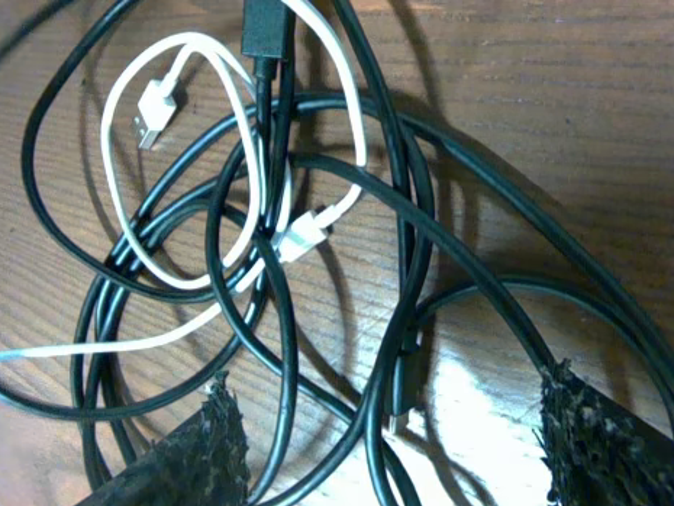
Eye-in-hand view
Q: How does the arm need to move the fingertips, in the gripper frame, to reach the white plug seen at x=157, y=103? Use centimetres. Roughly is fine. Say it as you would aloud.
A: nine centimetres to the left, then five centimetres up, then twelve centimetres forward
